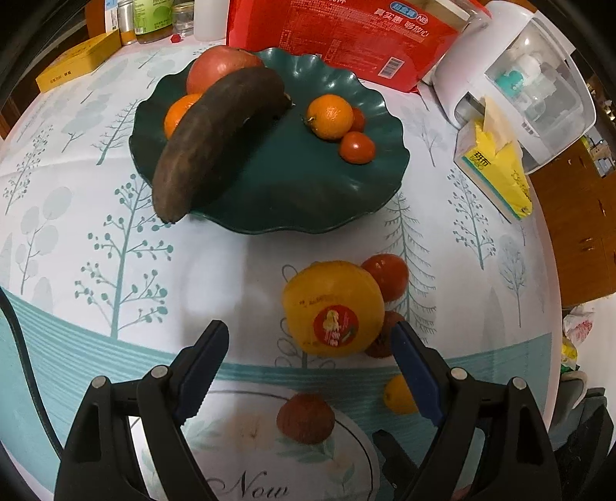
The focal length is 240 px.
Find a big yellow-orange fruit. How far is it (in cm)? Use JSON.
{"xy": [334, 306], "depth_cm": 10.2}
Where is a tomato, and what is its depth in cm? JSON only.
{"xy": [388, 268], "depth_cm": 14.2}
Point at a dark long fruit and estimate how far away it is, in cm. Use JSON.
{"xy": [246, 93], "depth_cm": 11.4}
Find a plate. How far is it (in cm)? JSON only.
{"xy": [292, 180], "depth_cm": 16.9}
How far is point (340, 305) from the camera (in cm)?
10.2
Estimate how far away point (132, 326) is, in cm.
11.7
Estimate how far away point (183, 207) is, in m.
0.111
